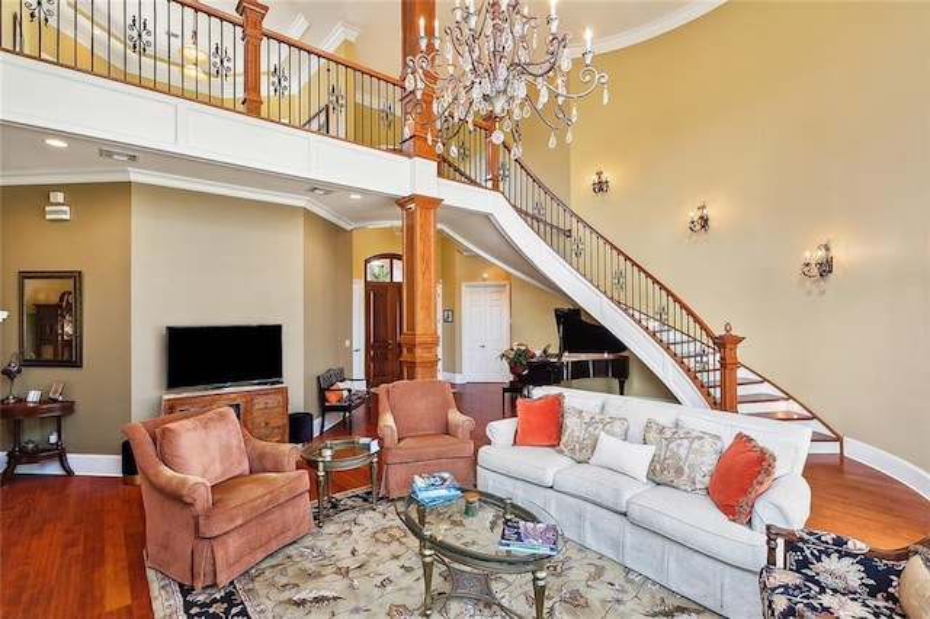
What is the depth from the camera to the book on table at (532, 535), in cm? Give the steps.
Opposite edges: (500, 534), (559, 541)
True size across the view ≈ 28.5 cm
Apparent size = √((559 - 500)² + (541 - 534)²) = 59 px
Focal length ≈ 460 px
Distance = focal length · true size / apparent size = 460 · 28.5 / 59 = 222.2 cm
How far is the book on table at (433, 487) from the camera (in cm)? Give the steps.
Opposite edges: (411, 495), (461, 489)
True size across the view ≈ 31.2 cm
Apparent size = √((461 - 411)² + (495 - 489)²) = 50 px
Distance = focal length · true size / apparent size = 460 · 31.2 / 50 = 287.0 cm
